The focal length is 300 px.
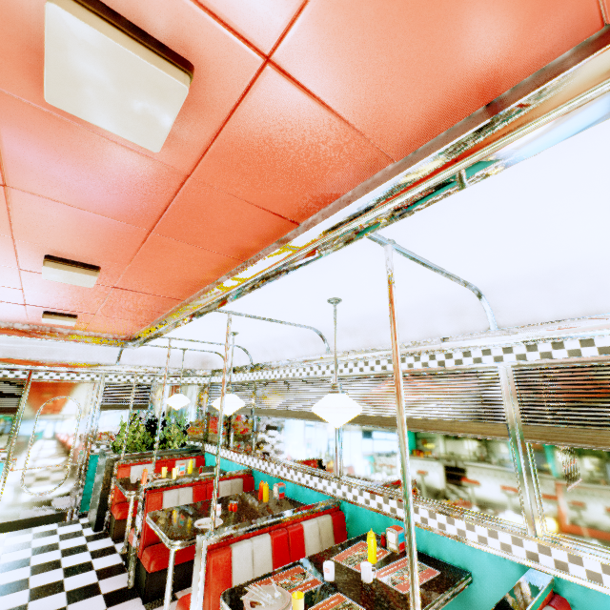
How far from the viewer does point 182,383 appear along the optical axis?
7.30 m

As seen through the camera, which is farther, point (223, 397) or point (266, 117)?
point (223, 397)

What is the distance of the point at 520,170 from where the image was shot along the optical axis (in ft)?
3.95

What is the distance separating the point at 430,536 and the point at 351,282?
2.40m

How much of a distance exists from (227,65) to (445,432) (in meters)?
3.05

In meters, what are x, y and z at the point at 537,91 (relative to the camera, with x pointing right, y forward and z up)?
(0.70, 0.91, 0.64)

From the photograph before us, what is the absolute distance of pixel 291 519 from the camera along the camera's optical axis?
3.10m

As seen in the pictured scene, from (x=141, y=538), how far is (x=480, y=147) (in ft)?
17.1

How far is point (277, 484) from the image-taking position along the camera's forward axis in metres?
4.19

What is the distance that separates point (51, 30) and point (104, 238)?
1.42m

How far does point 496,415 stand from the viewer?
2.52 metres

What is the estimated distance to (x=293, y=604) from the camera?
1871 mm

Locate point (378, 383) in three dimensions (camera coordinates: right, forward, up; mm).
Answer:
(832, 3434, -885)

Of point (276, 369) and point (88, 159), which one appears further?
point (276, 369)

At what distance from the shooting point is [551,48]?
886 millimetres

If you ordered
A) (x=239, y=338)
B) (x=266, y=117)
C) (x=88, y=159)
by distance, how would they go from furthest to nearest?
1. (x=239, y=338)
2. (x=88, y=159)
3. (x=266, y=117)

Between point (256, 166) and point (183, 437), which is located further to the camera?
point (183, 437)

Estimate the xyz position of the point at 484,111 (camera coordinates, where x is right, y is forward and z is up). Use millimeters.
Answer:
(626, 1063, 676)

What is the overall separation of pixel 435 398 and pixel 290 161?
2.63 m

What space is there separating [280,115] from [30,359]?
608 centimetres

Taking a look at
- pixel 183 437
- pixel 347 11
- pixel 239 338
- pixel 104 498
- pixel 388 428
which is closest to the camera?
pixel 347 11

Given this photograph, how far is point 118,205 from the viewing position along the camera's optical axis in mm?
1653

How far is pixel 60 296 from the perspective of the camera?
3.21 meters
